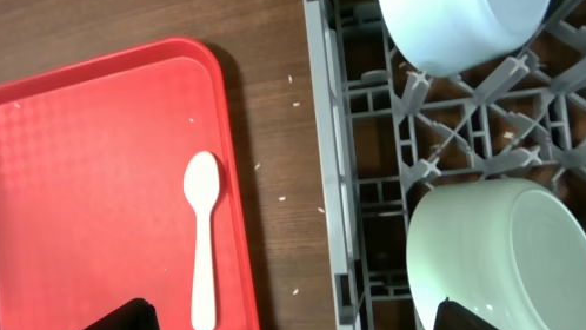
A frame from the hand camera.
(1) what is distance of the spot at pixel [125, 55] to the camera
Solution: 14.1 in
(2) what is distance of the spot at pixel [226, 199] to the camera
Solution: 13.2 in
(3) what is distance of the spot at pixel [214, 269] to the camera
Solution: 13.1 in
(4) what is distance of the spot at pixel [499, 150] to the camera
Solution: 11.1 in
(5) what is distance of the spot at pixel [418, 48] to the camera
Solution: 8.8 in
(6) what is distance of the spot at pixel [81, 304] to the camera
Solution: 14.2 in
